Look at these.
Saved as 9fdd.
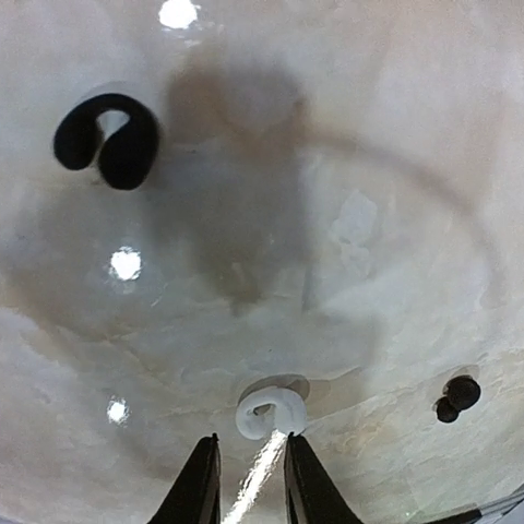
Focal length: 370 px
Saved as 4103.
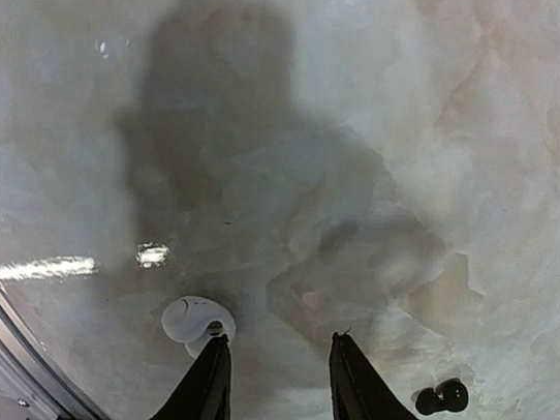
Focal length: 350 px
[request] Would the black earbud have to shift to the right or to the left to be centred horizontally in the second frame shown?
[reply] left
